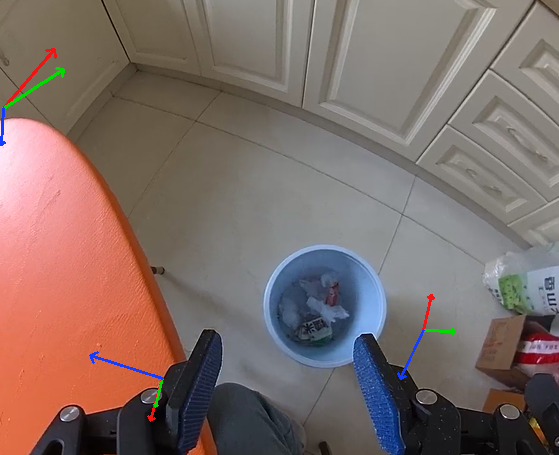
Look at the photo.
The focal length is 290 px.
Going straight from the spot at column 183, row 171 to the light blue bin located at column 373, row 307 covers 27.6 inches.
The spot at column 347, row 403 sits 28.5 inches from the camera.
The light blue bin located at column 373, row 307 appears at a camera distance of 23.5 inches.
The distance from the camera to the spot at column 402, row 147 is 33.3 inches.
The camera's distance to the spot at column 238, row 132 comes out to 38.7 inches.
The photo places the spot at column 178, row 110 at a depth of 40.0 inches.
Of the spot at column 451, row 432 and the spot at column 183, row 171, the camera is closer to the spot at column 451, row 432.
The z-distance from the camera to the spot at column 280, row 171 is 36.9 inches.
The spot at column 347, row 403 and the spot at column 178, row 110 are 43.8 inches apart.
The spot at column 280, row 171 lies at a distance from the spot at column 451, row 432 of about 35.9 inches.
